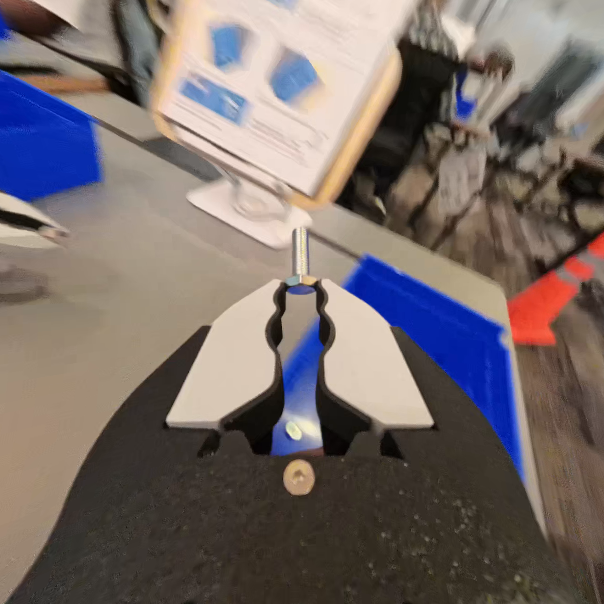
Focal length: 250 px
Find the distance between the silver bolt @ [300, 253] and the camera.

approximately 5.8 inches

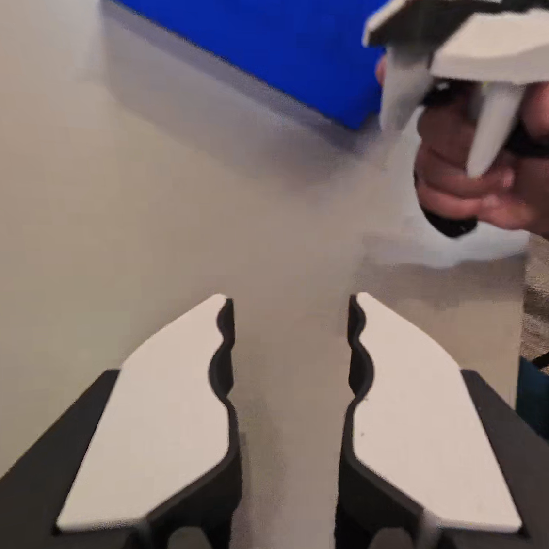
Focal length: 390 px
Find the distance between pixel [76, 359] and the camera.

approximately 7.7 inches

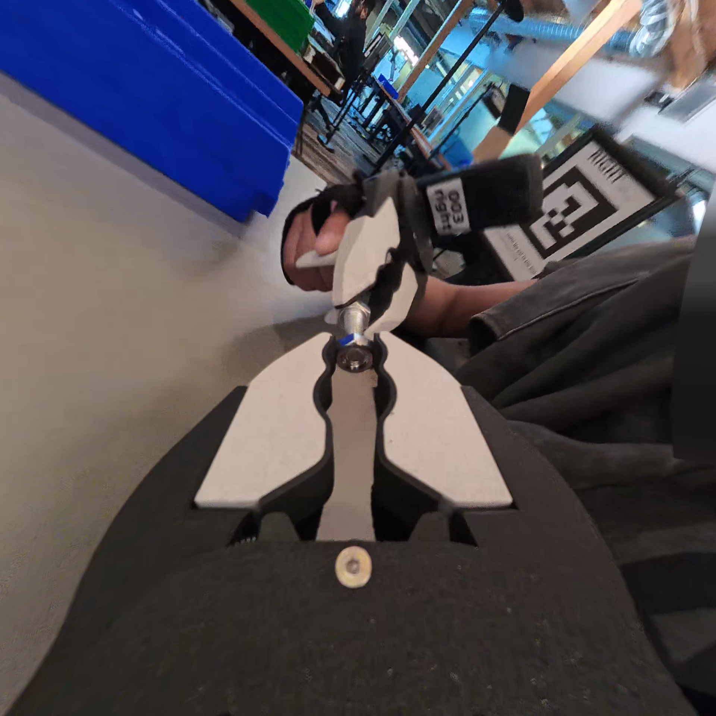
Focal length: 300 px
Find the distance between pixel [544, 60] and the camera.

approximately 166.7 inches

